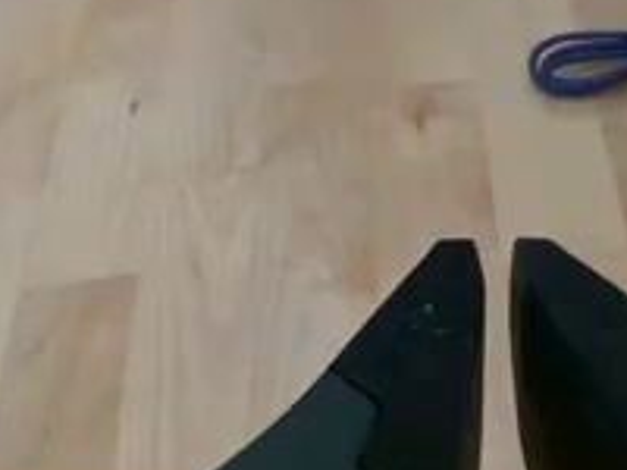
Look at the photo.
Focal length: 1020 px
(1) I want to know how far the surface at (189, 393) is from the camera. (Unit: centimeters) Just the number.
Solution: 36.8
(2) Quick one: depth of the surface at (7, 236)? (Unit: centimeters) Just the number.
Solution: 43.0
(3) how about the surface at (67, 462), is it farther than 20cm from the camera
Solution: Yes
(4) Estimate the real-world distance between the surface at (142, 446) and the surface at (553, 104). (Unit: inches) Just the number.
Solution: 8.1
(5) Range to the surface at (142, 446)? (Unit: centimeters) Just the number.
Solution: 36.1
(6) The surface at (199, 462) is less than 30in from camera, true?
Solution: Yes
